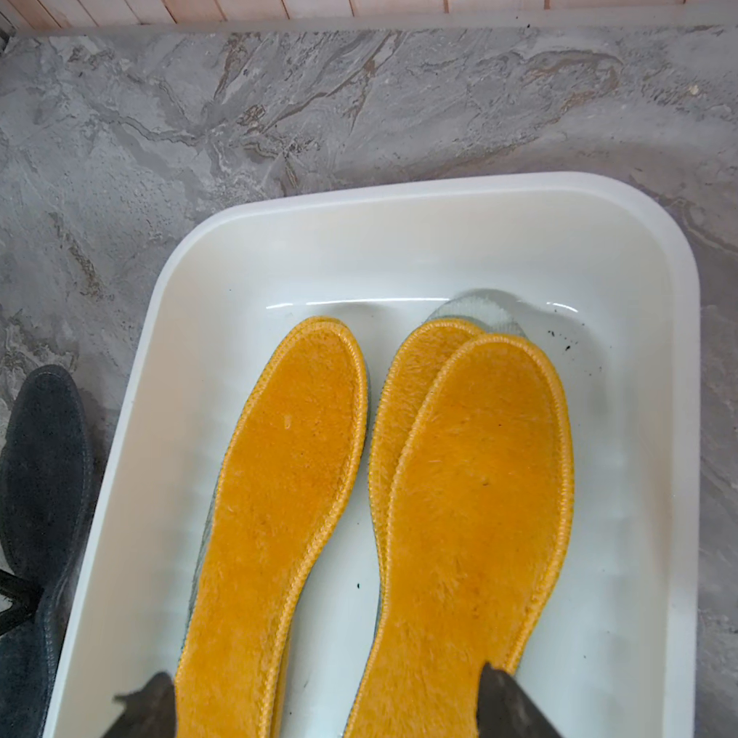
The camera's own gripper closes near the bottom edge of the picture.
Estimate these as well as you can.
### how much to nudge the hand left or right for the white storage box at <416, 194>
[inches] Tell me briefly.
Probably 1.5 inches right.

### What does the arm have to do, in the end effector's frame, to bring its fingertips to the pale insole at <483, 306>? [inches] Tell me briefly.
Move 3.0 inches right, 1.0 inches up and 7.4 inches forward.

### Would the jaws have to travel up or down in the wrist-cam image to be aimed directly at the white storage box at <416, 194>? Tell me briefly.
Go up.

